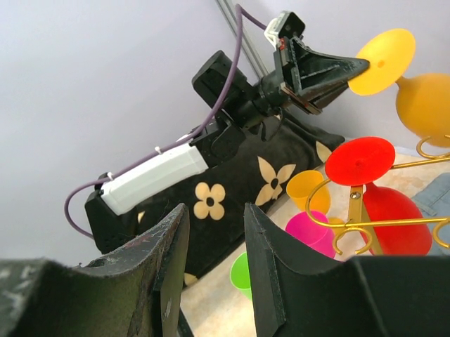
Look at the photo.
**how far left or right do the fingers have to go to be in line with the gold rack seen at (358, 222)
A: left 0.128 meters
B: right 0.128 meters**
B

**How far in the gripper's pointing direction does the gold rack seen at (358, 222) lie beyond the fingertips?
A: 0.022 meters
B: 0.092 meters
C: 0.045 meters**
C

